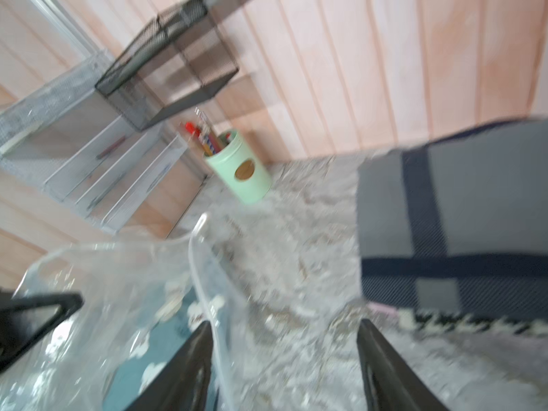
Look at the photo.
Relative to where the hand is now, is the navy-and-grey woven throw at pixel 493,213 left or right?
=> right
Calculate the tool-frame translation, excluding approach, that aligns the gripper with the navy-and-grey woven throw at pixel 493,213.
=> 21.0 cm right, then 2.6 cm down
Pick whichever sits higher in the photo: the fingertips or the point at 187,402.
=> the fingertips
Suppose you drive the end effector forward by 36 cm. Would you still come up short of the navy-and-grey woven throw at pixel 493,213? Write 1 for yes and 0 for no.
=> 0
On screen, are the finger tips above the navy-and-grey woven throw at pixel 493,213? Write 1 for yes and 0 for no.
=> 0
